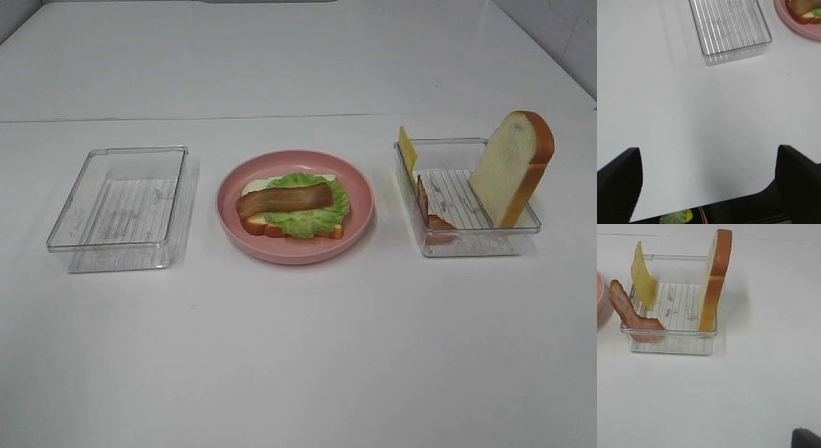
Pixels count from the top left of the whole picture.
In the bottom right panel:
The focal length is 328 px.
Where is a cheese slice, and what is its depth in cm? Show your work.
Position in the image: (642, 273)
Endpoints: (636, 248), (653, 308)
Size in pixels = sqrt((653 - 636)^2 + (308 - 248)^2) = 62 px
Physical size ≈ 9.4 cm
Depth = focal length * physical size / size in pixels = 328 * 9.4 / 62 = 49.7 cm
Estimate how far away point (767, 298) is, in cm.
55.8
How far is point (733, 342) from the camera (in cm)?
49.0
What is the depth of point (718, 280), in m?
0.421
